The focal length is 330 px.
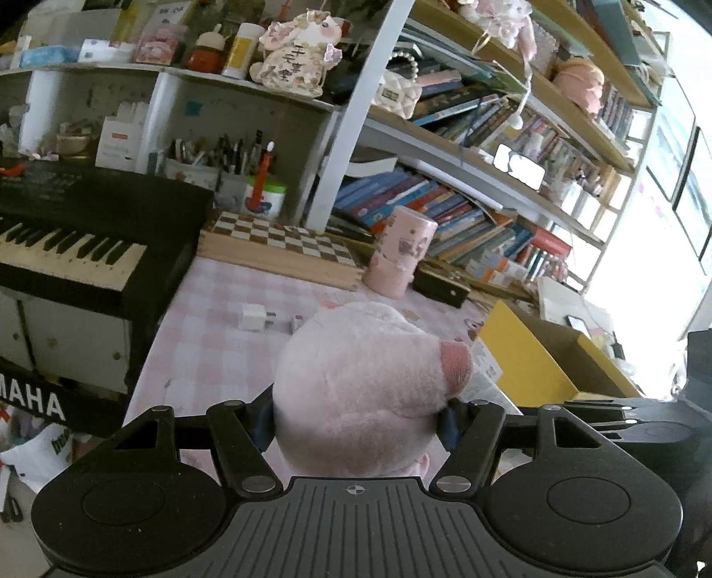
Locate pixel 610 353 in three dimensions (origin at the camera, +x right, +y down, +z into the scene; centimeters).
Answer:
(68.9, 12.9, 71.1)

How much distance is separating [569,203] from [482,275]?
355mm

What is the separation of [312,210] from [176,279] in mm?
326

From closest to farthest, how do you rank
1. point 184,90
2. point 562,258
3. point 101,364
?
point 184,90, point 101,364, point 562,258

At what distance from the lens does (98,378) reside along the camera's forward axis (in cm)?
78.4

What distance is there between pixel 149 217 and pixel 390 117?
1.640 ft

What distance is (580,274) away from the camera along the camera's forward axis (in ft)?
3.448

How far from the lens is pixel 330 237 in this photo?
0.672 meters

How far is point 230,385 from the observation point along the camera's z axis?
30.5 cm

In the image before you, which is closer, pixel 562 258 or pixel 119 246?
pixel 119 246

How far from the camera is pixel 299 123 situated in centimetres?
78.3

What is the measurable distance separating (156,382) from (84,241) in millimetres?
297

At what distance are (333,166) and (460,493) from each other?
642 mm

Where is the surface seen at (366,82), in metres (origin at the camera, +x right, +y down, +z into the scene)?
(0.016, -0.428, 0.534)

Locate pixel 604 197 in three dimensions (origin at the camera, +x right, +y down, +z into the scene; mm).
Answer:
(844, -374, 868)

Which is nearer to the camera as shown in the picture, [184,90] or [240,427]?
[240,427]

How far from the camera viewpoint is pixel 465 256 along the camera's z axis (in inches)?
35.27

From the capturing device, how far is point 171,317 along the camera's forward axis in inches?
13.80

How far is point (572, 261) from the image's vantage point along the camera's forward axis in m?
1.065

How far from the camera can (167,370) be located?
28.4 centimetres

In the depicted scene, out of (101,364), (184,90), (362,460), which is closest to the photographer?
(362,460)

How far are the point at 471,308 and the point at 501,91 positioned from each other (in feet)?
1.845

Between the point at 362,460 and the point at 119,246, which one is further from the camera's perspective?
the point at 119,246
